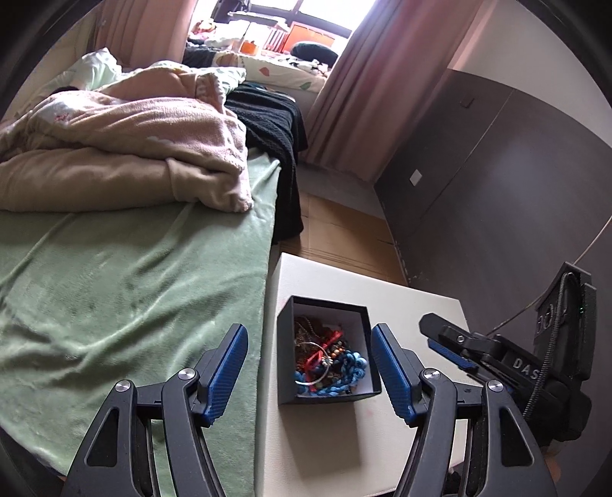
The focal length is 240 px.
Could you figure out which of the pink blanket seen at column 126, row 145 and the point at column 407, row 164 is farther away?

point at column 407, row 164

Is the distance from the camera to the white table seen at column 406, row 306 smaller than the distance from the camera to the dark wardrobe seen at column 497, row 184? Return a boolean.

True

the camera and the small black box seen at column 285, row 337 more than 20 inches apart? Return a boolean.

False

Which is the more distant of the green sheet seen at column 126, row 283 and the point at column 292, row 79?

point at column 292, row 79

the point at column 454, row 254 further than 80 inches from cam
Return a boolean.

False

